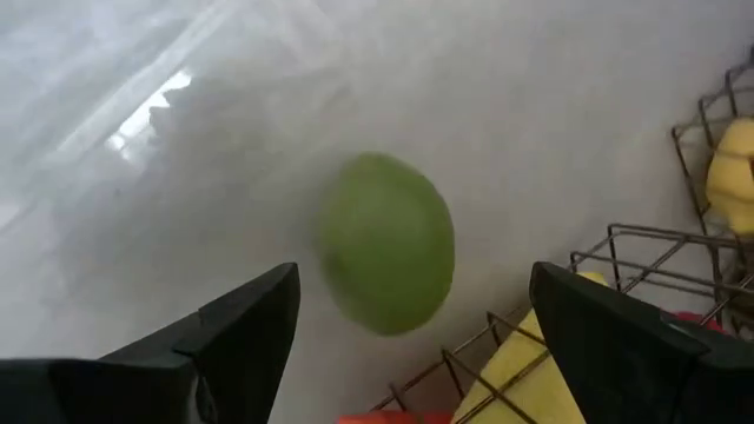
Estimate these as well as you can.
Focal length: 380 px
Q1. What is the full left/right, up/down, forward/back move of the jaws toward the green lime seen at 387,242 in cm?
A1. 0.8 cm to the left, 0.4 cm up and 2.0 cm forward

